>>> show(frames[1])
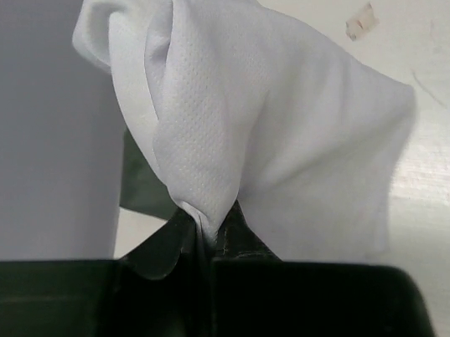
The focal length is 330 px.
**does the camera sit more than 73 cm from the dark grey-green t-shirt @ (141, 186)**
No.

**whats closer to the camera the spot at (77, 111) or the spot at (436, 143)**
spot at (436, 143)

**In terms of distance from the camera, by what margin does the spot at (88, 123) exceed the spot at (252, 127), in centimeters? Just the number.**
26.8

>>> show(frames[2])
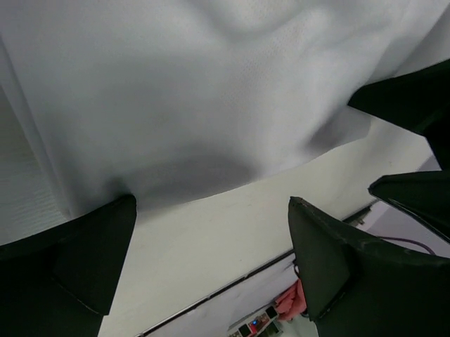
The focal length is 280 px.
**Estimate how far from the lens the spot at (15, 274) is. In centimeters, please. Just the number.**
6.5

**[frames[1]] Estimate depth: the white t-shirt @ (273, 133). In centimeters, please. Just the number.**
16.0

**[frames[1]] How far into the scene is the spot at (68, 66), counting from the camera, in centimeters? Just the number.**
38.5

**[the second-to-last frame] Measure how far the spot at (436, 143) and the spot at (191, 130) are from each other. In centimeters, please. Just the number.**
22.8

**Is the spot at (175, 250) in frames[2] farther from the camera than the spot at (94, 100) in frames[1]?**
No.

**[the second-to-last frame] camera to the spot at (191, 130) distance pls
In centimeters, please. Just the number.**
11.9

